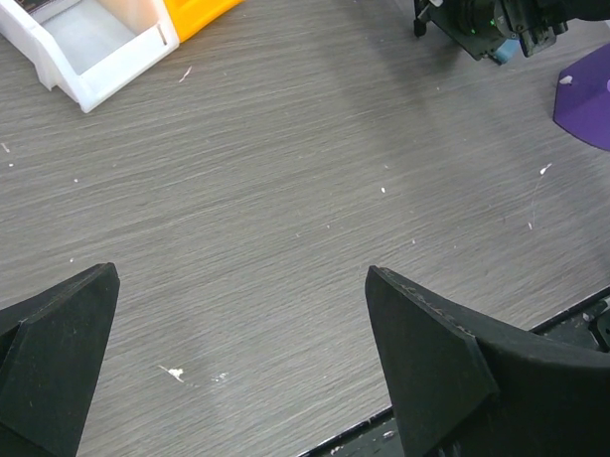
Check whether the white bin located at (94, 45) lies right of the TCP. Reply YES or NO. NO
i need the depth for the white bin
Report lengths in centimetres. 43.0cm.
